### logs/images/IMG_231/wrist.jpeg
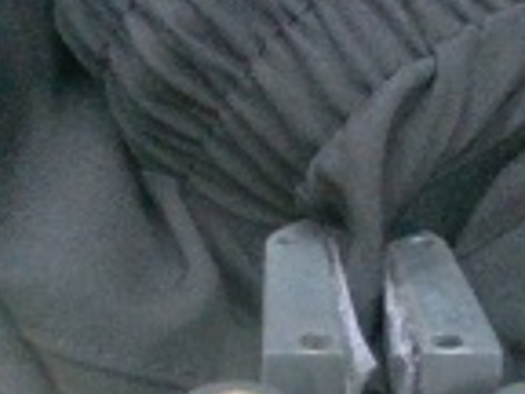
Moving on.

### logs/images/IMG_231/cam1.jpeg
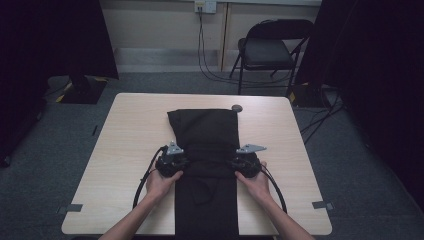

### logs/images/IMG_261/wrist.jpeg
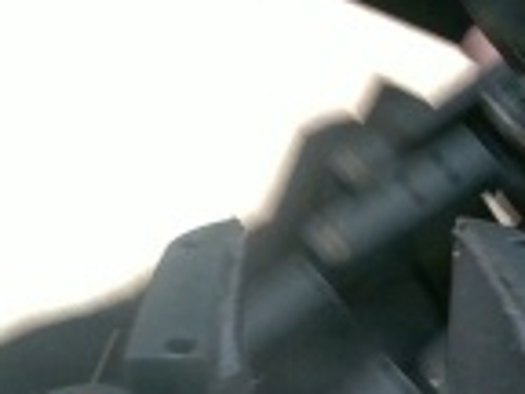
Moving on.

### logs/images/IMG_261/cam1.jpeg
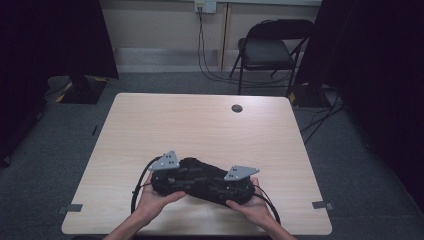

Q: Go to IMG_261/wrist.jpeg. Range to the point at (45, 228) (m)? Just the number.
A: 0.308
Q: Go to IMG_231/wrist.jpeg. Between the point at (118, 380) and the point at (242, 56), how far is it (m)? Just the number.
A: 0.048
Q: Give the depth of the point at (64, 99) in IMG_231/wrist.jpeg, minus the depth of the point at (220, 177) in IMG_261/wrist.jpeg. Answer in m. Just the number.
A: -0.210
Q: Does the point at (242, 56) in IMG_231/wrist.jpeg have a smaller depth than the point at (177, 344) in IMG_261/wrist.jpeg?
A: Nope.
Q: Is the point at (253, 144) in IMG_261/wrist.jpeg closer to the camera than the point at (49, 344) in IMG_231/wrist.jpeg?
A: Nope.
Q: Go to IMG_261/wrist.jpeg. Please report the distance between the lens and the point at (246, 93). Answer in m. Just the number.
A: 0.413
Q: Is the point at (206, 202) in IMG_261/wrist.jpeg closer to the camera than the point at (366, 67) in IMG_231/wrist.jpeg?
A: Nope.
